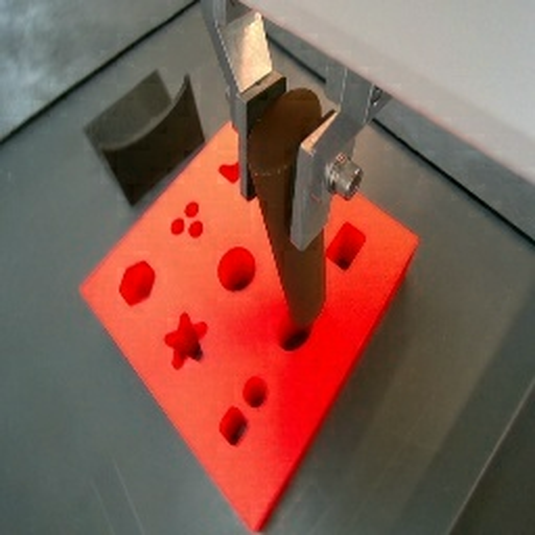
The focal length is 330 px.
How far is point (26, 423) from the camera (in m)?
0.316
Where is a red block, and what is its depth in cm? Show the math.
Location: (212, 341)
Edge pixels: (114, 251), (343, 384)
Span in pixels = sqrt((343 - 114)^2 + (384 - 251)^2) = 265 px
Real span: about 23.4 cm
Depth = focal length * real span / span in pixels = 330 * 23.4 / 265 = 29.1 cm
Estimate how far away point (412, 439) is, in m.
0.274
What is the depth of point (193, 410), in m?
0.254
